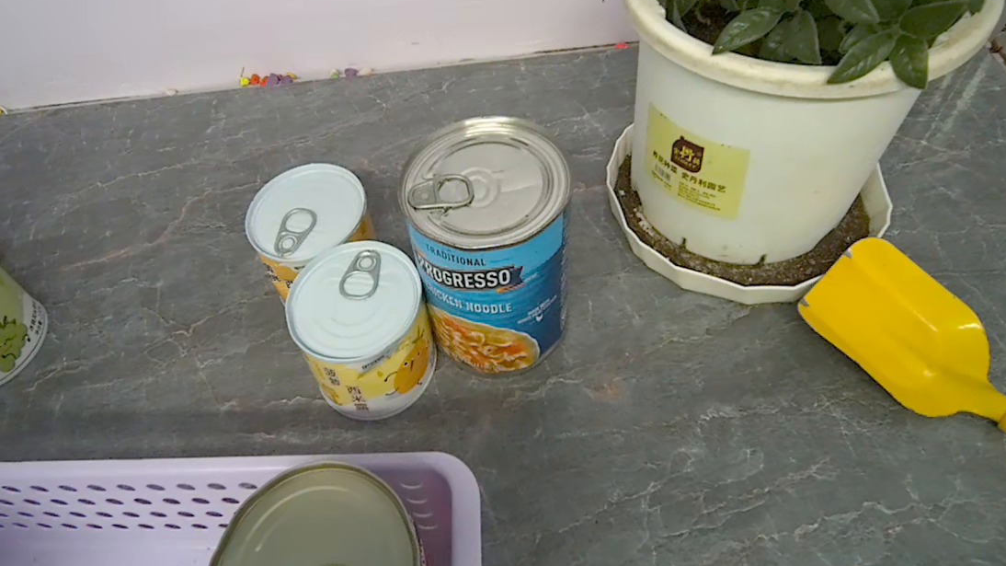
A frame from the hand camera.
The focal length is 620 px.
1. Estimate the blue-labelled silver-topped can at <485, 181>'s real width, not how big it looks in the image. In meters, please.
0.072m
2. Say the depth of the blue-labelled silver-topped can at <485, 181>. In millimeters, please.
308mm
